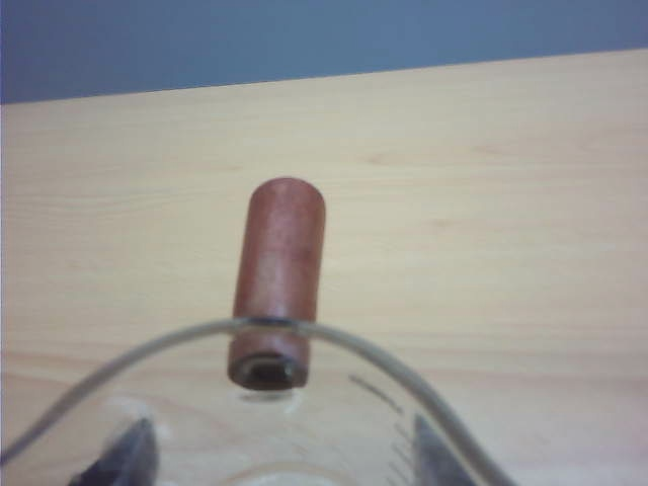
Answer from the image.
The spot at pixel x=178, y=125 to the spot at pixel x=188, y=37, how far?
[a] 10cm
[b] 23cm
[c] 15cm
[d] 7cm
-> [a] 10cm
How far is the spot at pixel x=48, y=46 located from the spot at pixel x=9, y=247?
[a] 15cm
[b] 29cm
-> [b] 29cm
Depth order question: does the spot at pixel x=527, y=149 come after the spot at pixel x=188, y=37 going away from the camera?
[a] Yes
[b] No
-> [b] No
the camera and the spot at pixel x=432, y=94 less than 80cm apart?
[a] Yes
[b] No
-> [a] Yes
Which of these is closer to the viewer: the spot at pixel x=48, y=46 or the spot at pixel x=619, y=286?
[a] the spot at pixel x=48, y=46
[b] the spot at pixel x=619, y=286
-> [b] the spot at pixel x=619, y=286
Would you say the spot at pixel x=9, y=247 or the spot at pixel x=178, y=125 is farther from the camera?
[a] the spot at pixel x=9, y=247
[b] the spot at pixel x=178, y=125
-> [b] the spot at pixel x=178, y=125
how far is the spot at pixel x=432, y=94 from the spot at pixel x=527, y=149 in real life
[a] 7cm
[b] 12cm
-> [b] 12cm
